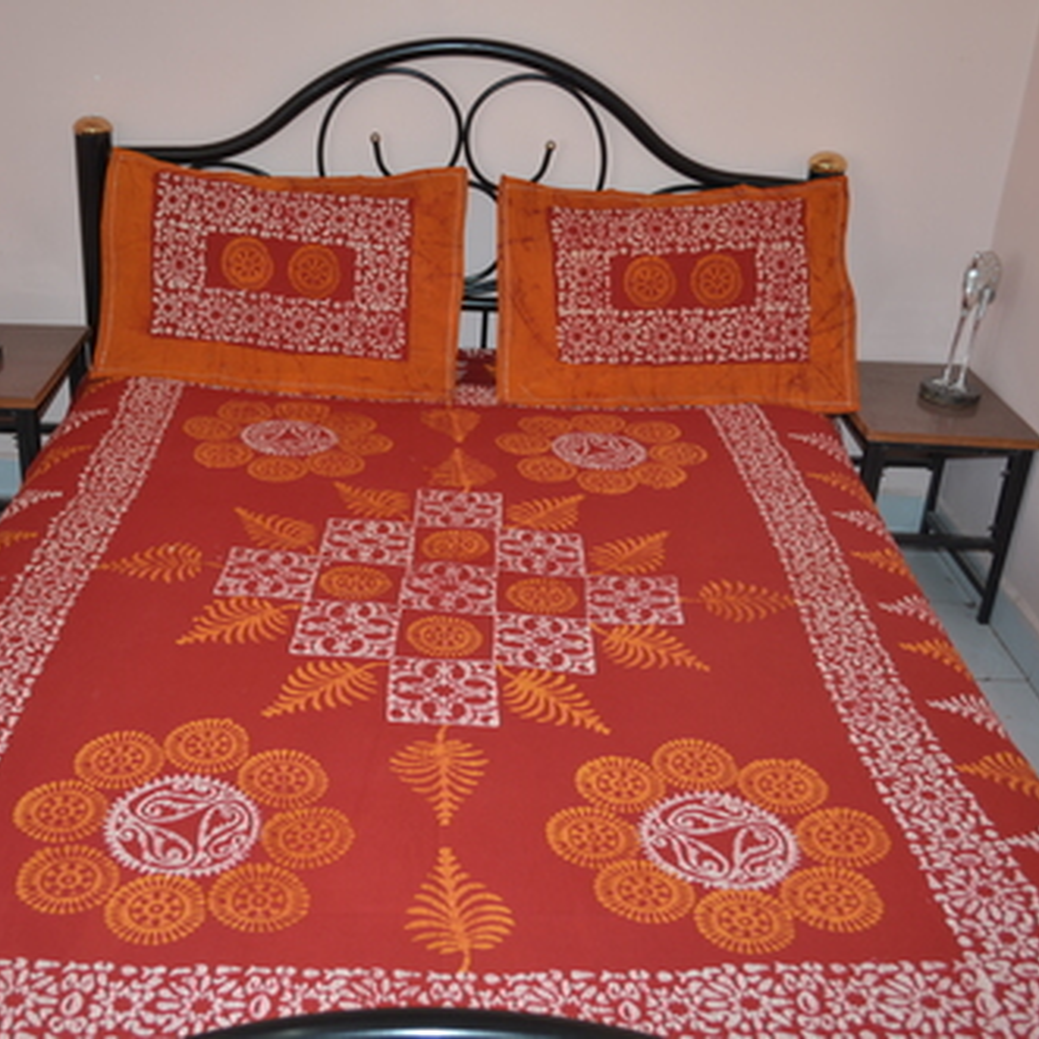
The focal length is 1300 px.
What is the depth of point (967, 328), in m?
2.660
